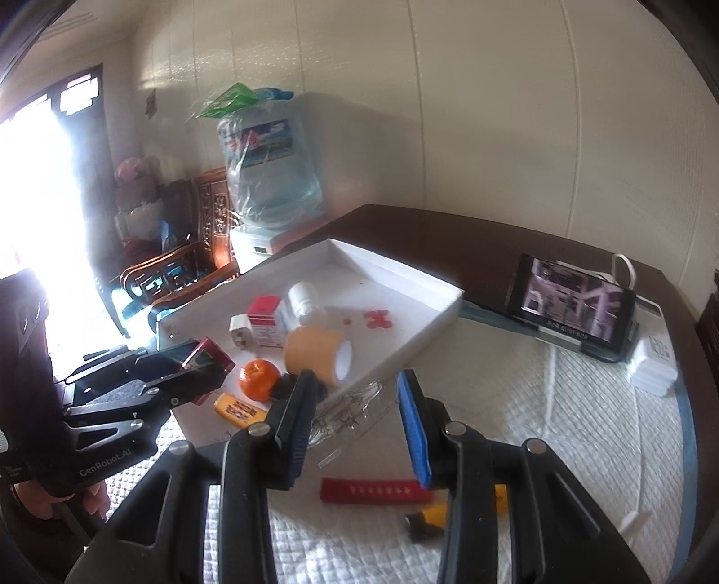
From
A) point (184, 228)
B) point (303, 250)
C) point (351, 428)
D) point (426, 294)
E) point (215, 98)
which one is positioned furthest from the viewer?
point (184, 228)

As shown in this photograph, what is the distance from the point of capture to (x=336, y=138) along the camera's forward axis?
2.403ft

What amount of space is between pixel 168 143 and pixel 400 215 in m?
1.768

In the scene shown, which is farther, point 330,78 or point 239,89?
point 330,78

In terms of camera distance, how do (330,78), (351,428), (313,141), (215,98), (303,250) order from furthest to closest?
(313,141), (330,78), (215,98), (303,250), (351,428)

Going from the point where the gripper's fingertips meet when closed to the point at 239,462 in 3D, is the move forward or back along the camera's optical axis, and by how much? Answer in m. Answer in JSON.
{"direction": "back", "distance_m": 0.069}

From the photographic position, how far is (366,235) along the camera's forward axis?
0.550 metres

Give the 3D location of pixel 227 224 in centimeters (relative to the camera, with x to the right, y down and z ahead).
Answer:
(-58.9, -36.0, 113.0)

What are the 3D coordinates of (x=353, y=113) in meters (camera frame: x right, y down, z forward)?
(-0.010, -0.543, 0.658)

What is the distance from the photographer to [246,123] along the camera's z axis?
583 millimetres

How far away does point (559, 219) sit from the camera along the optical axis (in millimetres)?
506

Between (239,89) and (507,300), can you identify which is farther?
(239,89)

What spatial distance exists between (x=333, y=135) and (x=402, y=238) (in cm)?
46.9

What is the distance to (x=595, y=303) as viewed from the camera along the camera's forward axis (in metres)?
0.218

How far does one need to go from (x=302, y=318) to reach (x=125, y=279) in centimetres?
140.4

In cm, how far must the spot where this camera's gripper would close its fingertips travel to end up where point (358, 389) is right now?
9.1

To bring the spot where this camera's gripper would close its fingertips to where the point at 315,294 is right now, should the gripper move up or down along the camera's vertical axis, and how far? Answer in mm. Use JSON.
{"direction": "up", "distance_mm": 47}

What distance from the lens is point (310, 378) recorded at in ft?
0.366

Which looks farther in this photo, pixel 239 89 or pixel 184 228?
pixel 184 228

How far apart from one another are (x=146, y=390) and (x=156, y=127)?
2.250 metres

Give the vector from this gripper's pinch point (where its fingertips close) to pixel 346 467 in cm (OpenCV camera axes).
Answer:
(-0.9, 8.7, 5.4)

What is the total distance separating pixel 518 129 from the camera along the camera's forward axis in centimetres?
45.4

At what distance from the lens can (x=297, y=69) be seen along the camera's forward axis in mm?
645

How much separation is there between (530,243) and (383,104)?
511mm

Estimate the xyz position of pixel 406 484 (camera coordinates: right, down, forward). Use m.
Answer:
(0.034, 0.124, 0.158)

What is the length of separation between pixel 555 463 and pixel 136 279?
65.45 inches

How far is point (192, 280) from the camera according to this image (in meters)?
1.382
